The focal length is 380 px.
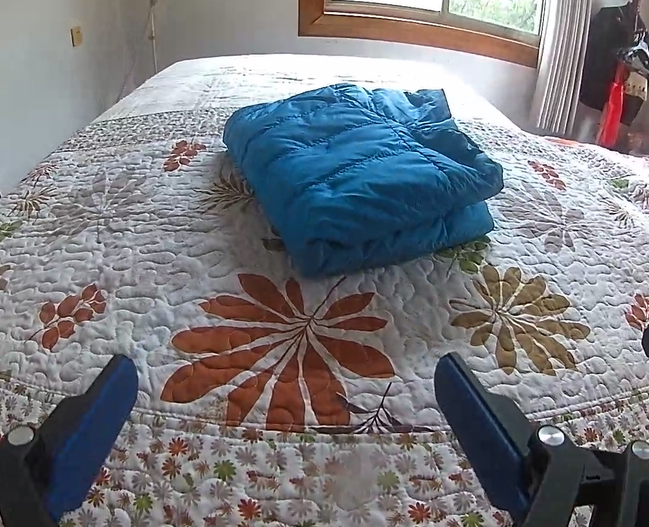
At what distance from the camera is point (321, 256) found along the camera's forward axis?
1.034ft

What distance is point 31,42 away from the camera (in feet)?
2.963

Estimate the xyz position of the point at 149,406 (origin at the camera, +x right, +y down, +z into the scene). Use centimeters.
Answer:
(-12.1, 10.2, 23.1)

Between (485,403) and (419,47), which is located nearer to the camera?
(485,403)

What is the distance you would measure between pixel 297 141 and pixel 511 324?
0.275 meters

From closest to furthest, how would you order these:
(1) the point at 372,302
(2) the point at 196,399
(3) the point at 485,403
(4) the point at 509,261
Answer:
1. (3) the point at 485,403
2. (2) the point at 196,399
3. (1) the point at 372,302
4. (4) the point at 509,261

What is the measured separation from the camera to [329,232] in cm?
30.2

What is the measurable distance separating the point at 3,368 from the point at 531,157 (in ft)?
2.655

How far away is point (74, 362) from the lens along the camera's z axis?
0.249 metres

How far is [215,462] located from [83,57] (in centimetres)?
180.5

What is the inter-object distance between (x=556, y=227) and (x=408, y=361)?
0.314 m

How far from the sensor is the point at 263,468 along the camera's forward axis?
0.206m

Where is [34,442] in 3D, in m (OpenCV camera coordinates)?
(-0.062, 0.040, 0.058)

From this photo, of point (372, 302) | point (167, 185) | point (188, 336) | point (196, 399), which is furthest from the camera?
point (167, 185)

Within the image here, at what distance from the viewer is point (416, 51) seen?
5.958ft

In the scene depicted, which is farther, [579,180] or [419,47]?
[419,47]

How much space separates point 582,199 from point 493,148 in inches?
7.34

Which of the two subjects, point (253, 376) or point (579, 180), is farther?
point (579, 180)

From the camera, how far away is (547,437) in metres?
0.069

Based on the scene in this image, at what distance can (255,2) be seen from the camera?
1.592 metres

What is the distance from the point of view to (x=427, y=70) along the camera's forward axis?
114.7 centimetres

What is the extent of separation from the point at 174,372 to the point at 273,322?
0.088 metres

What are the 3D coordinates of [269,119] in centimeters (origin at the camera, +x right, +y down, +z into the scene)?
(-6.3, -17.2, 42.5)
